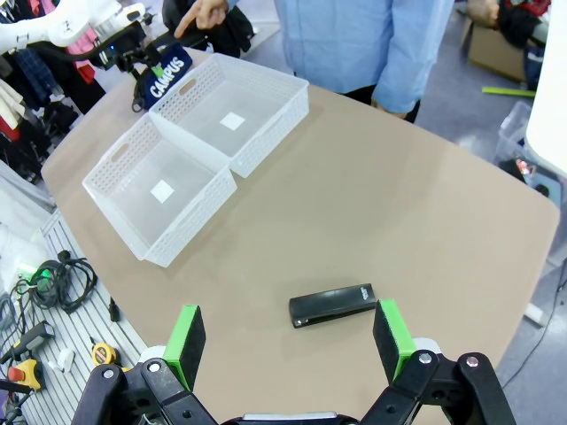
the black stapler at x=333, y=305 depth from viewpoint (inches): 15.8
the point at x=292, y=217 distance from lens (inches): 20.5
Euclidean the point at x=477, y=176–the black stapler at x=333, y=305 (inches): 12.9
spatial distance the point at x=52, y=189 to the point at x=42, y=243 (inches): 9.2
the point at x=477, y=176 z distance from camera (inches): 18.6
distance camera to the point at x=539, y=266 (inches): 14.9
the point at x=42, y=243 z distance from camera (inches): 32.9
